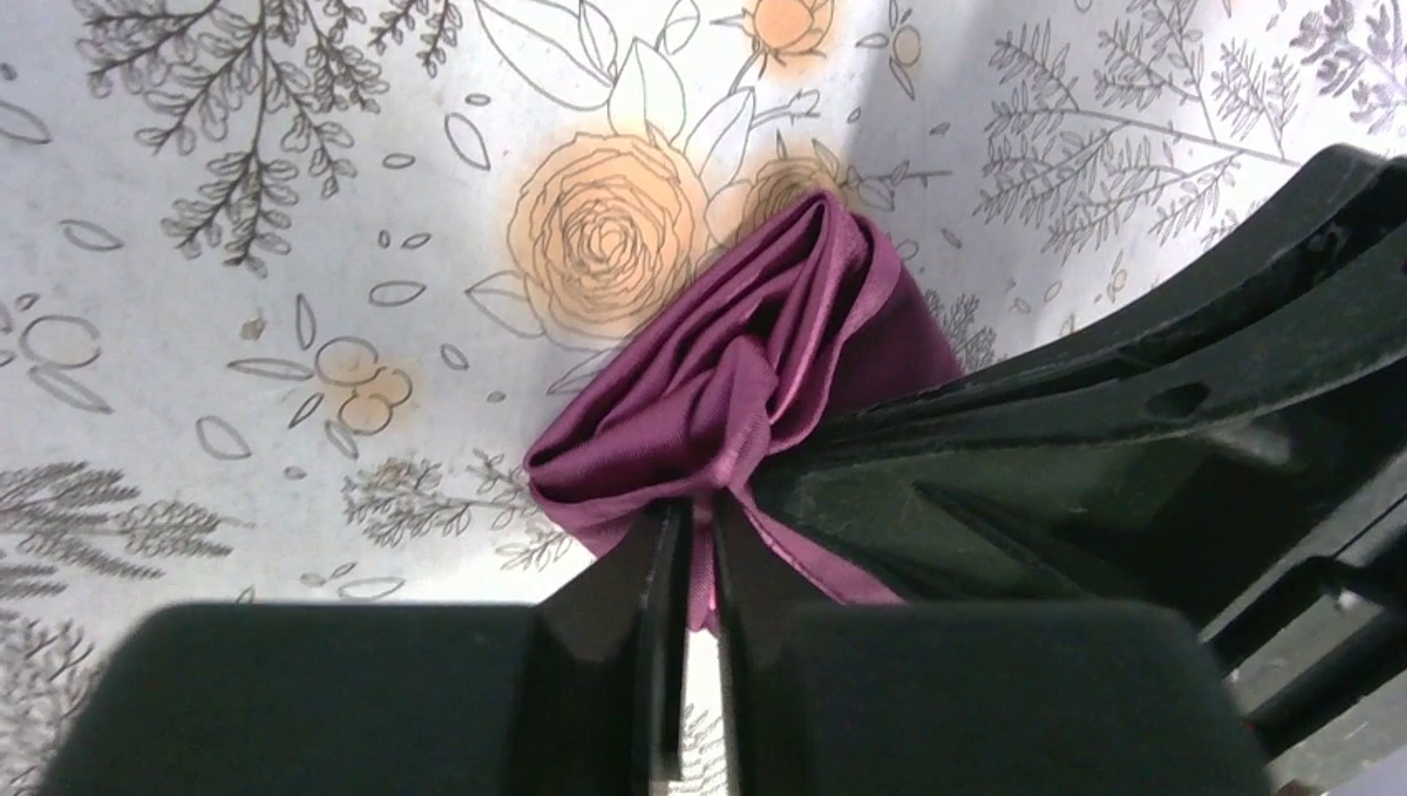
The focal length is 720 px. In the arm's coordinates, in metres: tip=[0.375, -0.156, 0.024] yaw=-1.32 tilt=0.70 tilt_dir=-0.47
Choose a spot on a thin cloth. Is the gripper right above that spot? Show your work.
Thin cloth: pixel (798, 339)
Going straight down, the gripper lands at: (696, 495)
Gap right in the image: about 0.019 m
Gap up in the image: about 0.033 m
Image right, in the arm's axes = (cos(yaw), sin(yaw)) = (cos(-1.32), sin(-1.32)) = (0.248, -0.969)
Image up, in the arm's axes = (-sin(yaw), cos(yaw)) = (0.969, 0.248)
Move = gap right * image right + gap up * image up = 0.019 * (0.248, -0.969) + 0.033 * (0.969, 0.248) = (0.037, -0.010) m
Target = tip + move = (0.375, -0.156) + (0.037, -0.010) = (0.412, -0.166) m
Distance to move = sqrt(0.037^2 + (-0.010)^2) = 0.038 m
Lined up (within 0.02 m)? 0.038 >= 0.02, so no
